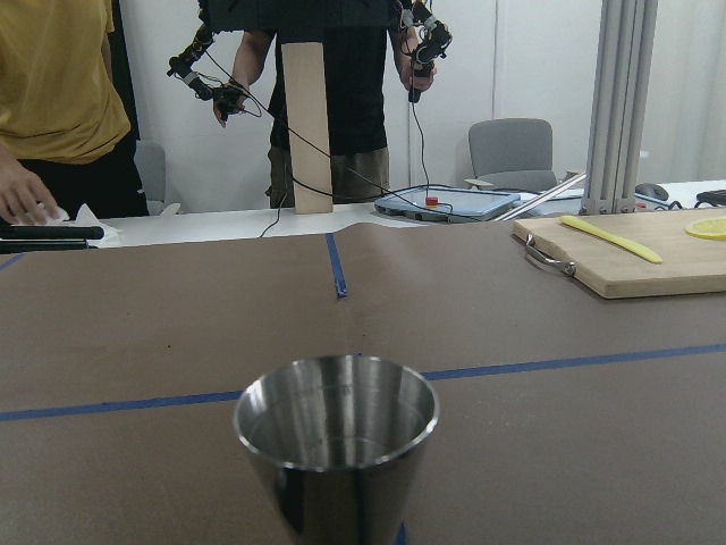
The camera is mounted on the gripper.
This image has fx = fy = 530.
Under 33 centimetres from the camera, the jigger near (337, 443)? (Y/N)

Y

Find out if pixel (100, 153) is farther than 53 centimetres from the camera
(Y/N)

Y

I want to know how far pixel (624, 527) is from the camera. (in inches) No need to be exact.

9 inches

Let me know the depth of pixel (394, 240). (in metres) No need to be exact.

0.68 metres

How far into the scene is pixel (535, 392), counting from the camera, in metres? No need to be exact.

0.34 metres

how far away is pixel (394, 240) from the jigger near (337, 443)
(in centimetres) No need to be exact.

54 centimetres

